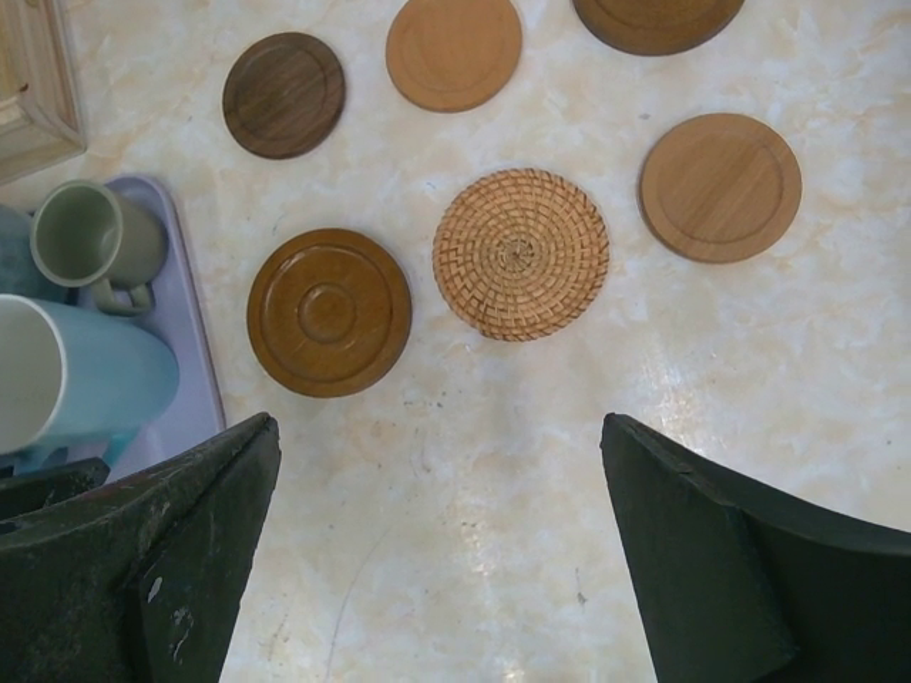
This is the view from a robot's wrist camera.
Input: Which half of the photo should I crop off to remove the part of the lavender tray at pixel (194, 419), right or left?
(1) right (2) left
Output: 2
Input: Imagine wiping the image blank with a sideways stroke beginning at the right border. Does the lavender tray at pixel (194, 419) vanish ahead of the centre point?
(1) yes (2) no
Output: 2
